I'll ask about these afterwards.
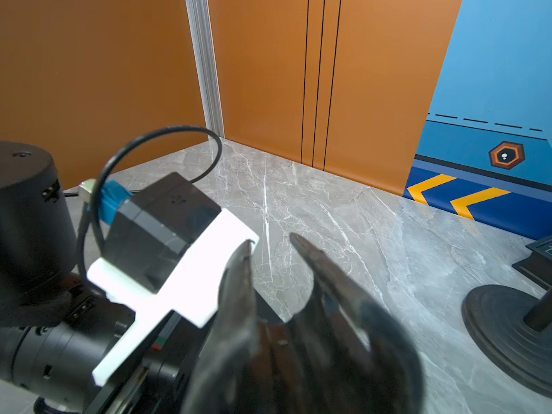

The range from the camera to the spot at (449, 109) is 39.4 centimetres.
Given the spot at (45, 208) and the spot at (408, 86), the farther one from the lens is the spot at (408, 86).
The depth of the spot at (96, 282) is 8.8 centimetres.
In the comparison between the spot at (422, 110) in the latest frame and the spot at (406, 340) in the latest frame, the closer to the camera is the spot at (406, 340) in the latest frame.
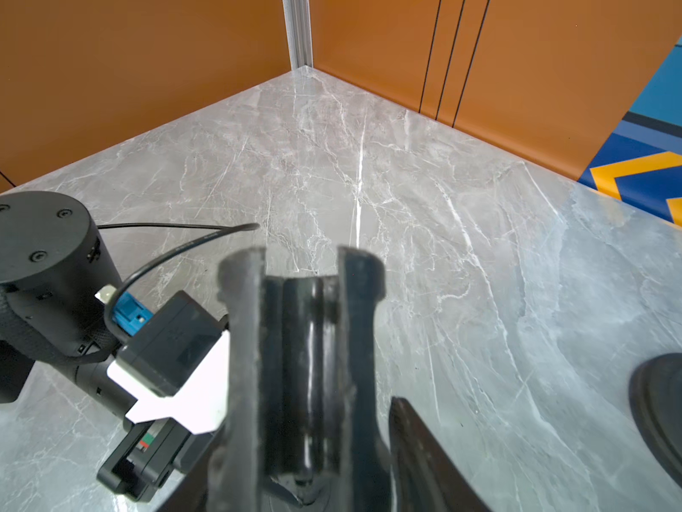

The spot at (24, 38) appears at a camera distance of 37.7 centimetres.
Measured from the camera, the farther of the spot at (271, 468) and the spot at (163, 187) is the spot at (163, 187).
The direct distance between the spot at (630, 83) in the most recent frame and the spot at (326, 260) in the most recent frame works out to 39.5 centimetres.
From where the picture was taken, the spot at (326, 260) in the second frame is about 33.1 centimetres away.
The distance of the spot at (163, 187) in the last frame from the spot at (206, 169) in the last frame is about 6.6 centimetres.
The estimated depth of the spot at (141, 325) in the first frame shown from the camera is 9.3 centimetres.
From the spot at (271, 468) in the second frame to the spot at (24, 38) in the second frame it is 63.7 centimetres.
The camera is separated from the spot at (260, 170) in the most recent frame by 43.3 centimetres.
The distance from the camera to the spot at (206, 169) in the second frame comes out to 43.6 centimetres.
